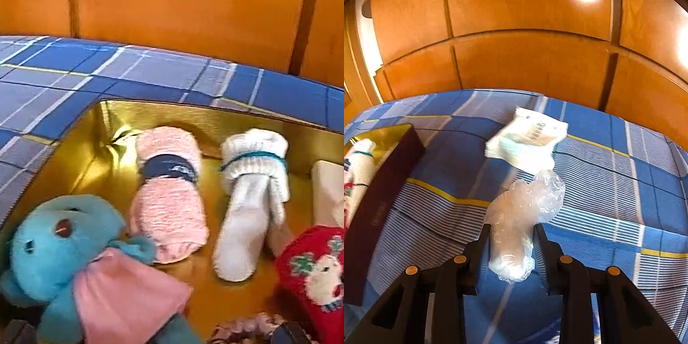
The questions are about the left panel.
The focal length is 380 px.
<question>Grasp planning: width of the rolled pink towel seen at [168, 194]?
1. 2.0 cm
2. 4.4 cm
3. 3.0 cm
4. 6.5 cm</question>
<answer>2. 4.4 cm</answer>
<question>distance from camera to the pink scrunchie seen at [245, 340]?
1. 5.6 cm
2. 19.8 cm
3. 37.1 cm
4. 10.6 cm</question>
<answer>2. 19.8 cm</answer>
